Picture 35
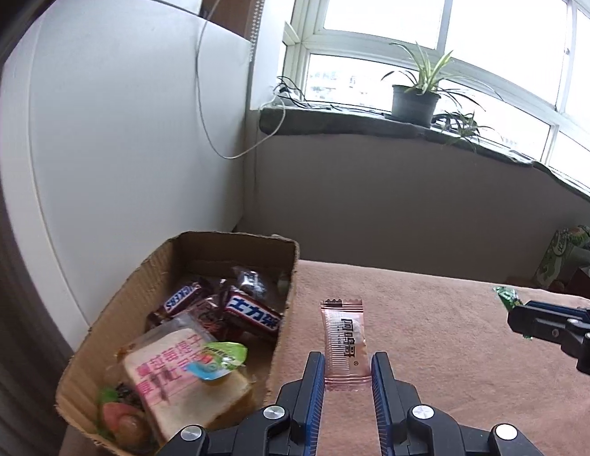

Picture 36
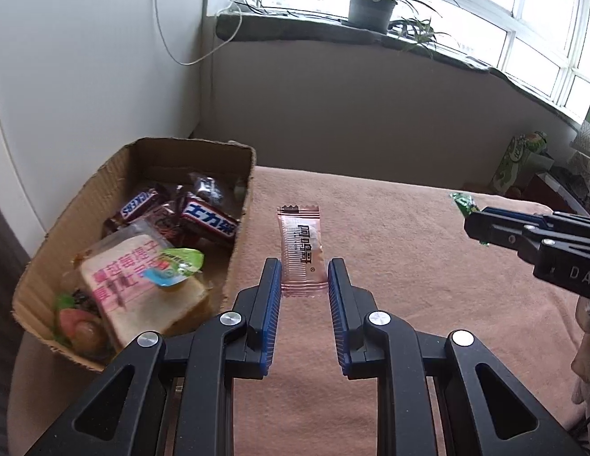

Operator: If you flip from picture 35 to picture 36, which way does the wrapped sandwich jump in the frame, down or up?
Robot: up
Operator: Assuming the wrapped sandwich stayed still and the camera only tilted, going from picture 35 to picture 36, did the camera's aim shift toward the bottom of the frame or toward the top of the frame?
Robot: toward the bottom of the frame
